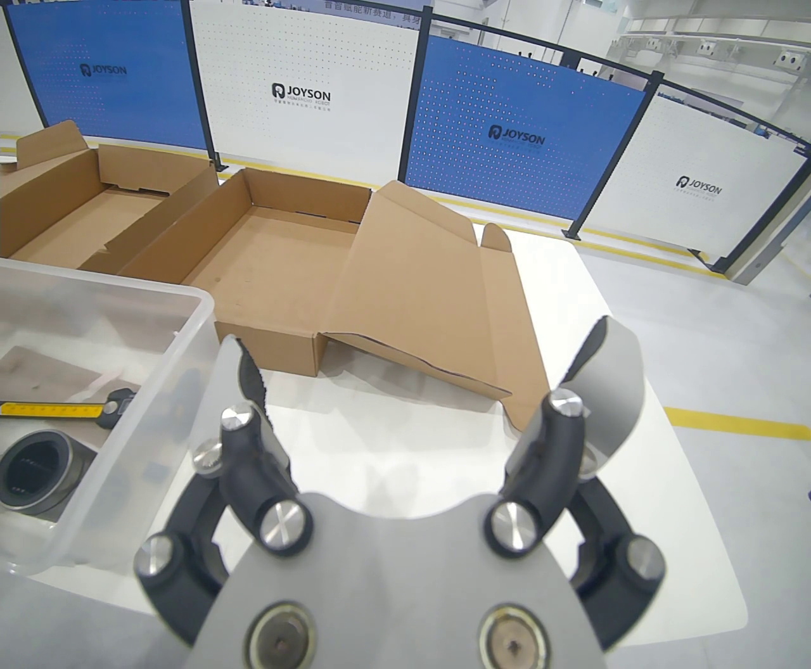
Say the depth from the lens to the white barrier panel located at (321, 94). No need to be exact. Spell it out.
Two hundred one centimetres
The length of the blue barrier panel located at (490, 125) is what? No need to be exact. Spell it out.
One hundred forty centimetres
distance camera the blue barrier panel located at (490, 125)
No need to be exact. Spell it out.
Two hundred four centimetres
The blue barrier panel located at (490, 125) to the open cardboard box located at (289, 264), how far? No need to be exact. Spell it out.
Two hundred nineteen centimetres
